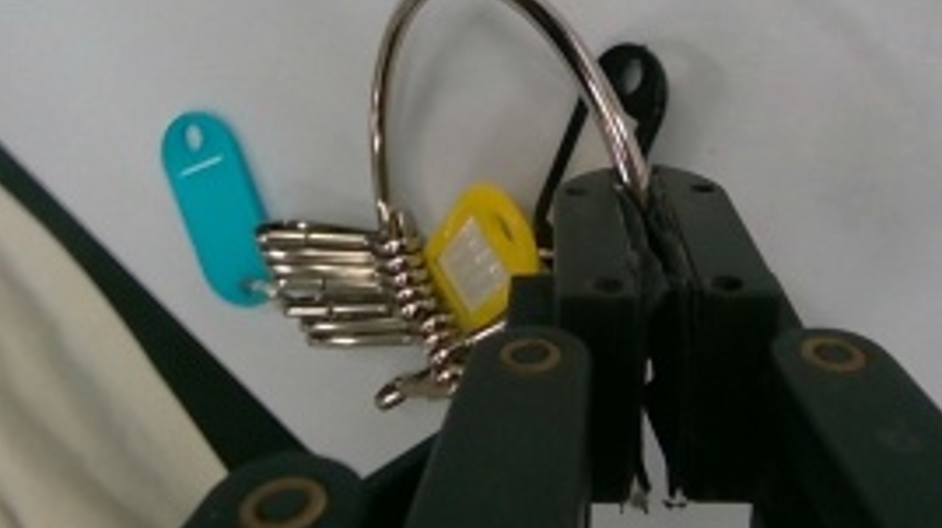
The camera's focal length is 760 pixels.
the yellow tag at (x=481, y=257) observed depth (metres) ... 0.159
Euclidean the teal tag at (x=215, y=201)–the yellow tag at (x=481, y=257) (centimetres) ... 7.2
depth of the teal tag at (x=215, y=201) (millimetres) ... 183
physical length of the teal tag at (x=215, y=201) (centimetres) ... 4.9
